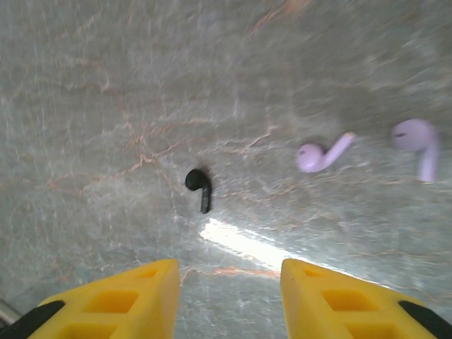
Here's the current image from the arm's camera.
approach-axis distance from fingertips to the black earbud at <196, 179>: 4 inches.
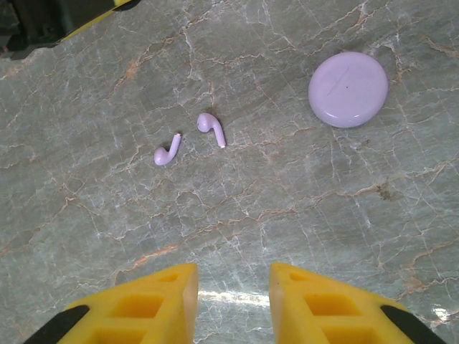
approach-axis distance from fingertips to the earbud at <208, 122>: 6 inches.
